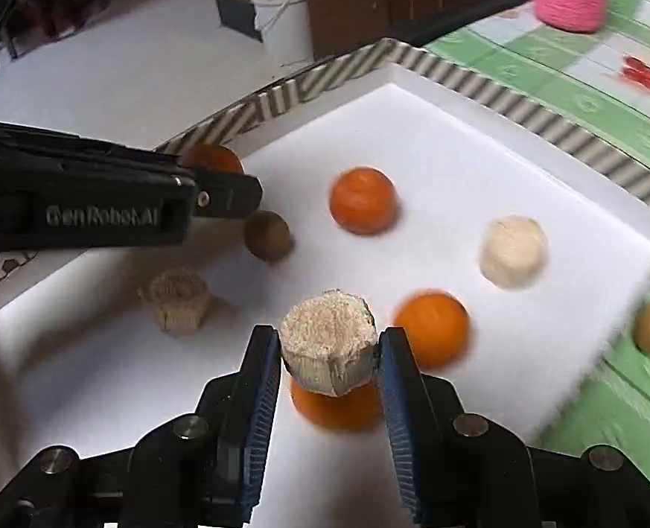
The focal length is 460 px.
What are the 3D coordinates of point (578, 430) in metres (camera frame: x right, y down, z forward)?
(0.101, 0.069, 0.155)

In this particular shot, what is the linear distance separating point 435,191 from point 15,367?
0.24m

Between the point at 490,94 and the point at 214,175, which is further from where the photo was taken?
the point at 490,94

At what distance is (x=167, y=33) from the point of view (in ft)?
7.45

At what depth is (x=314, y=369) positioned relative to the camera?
116mm

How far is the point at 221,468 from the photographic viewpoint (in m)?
0.07

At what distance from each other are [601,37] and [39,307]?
50.6 cm

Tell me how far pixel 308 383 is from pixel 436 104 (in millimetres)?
224

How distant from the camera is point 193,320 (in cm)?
19.8

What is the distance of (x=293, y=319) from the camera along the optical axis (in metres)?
0.12

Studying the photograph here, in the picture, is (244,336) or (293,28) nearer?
(244,336)

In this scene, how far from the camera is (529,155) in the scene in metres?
0.24

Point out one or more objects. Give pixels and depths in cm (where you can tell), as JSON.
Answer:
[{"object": "orange", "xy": [211, 158]}, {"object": "beige cylindrical cake", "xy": [329, 343], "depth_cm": 11.4}, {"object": "small brown fruit", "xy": [269, 237], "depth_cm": 21.2}]

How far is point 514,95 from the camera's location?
23.1 cm

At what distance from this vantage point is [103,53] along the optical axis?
2.26m

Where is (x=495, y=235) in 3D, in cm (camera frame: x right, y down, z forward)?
(7.5, -1.2, 19.3)

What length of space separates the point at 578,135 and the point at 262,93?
18.1 centimetres

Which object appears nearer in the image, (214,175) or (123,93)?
(214,175)
